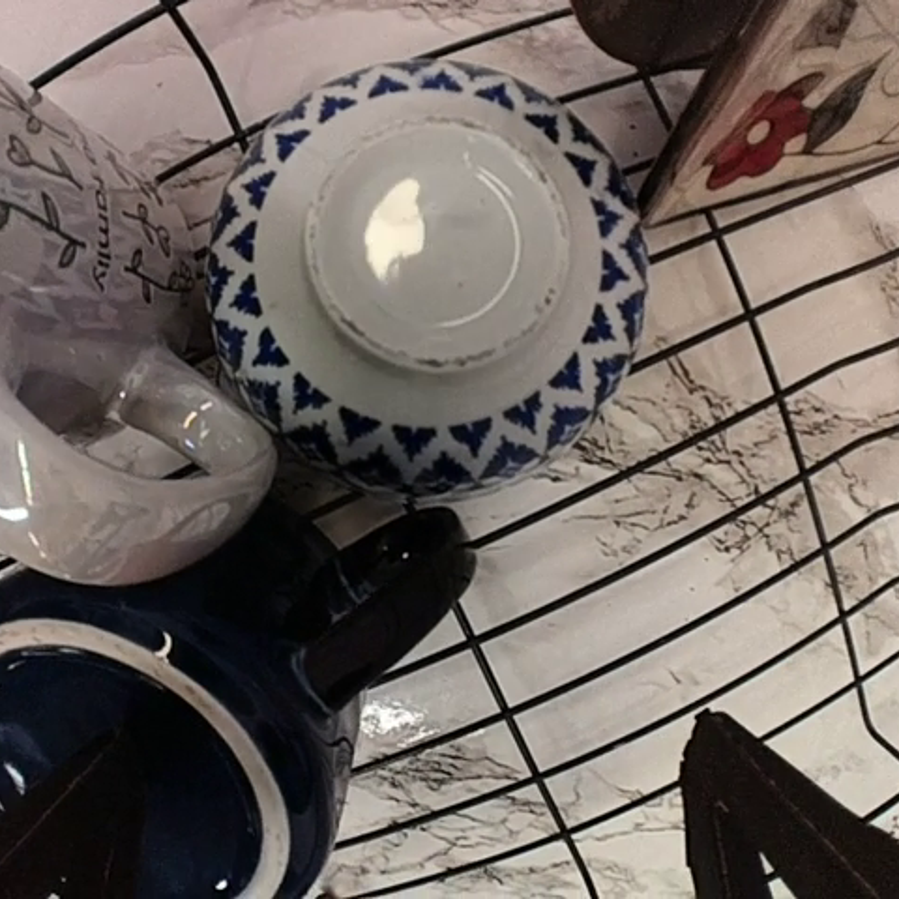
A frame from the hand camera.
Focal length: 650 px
**Question:** Which way must the camera pan, right or left, for the dark blue mug at [233, 663] to arrive at the middle of the frame?
**Answer:** Left.

**Question:** If a detector's box slid from the white flowered mug at [8, 280] onto the dark blue mug at [233, 663] by mistake, did it slide right or left?
**Answer:** Right.

**Question:** If the gripper ignored the item closer to the image's bottom edge, which of the white flowered mug at [8, 280] or the dark blue mug at [233, 663] would it pick?
**Answer:** The white flowered mug.

**Question:** Which way, right or left, would I slide the gripper in a photo edit to move it toward the white flowered mug at [8, 280]?
**Answer:** Left.

**Question:** If the photo is rotated 90 degrees clockwise, which ends up farther left: the dark blue mug at [233, 663] or the white flowered mug at [8, 280]?
**Answer:** The dark blue mug.

